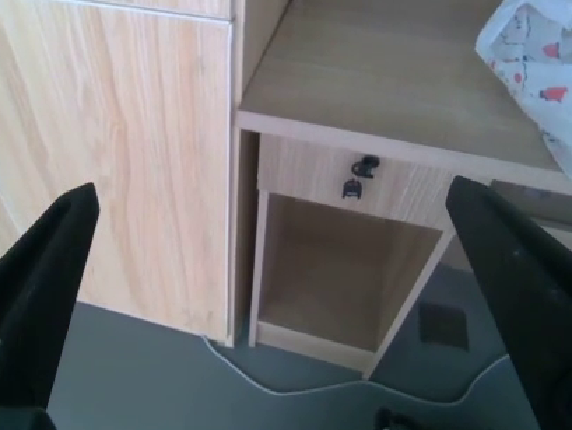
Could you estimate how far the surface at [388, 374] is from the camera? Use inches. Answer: 42.7 in
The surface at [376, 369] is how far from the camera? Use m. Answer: 1.089 m
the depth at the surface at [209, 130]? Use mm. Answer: 597 mm
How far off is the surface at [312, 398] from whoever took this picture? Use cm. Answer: 103.3 cm
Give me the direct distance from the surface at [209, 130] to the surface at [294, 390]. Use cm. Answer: 68.0 cm
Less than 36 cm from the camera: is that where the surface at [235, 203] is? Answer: no
